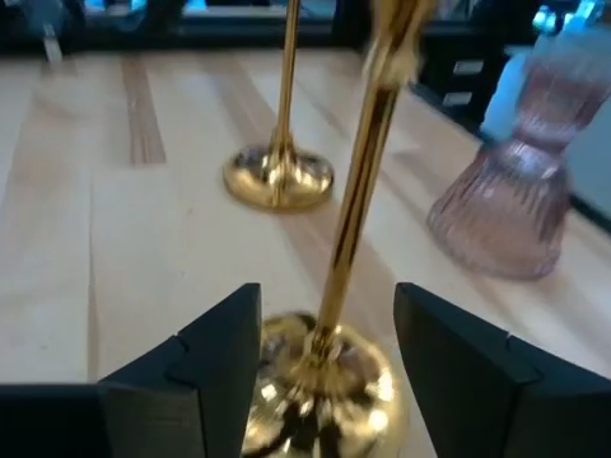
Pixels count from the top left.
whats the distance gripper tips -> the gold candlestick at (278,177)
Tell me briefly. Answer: Looks like 14.3 cm.
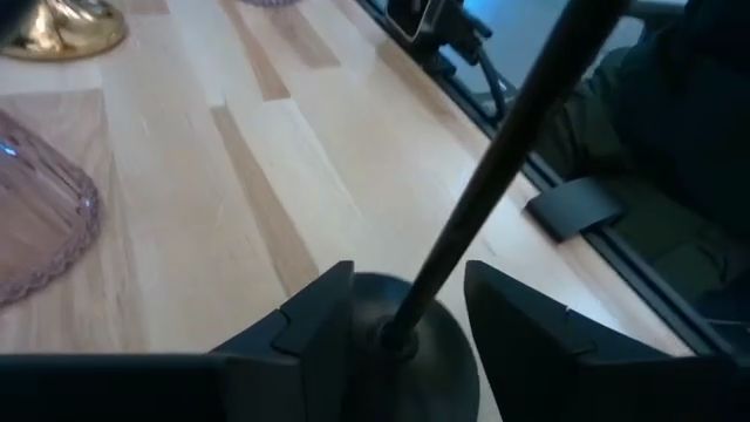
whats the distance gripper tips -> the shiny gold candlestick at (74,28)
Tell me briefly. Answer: Looks like 22.6 cm.
